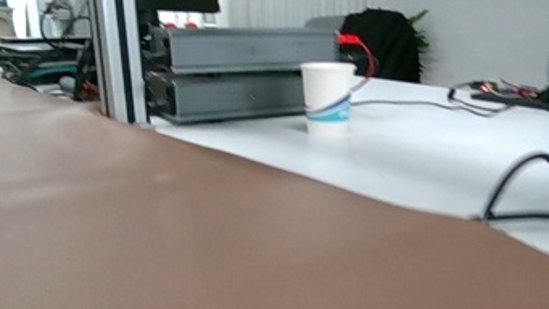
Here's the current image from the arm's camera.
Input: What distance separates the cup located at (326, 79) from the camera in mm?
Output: The depth is 758 mm.
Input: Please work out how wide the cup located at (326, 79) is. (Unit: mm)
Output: About 56 mm, judging by the image.
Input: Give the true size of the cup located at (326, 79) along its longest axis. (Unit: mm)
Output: close to 87 mm
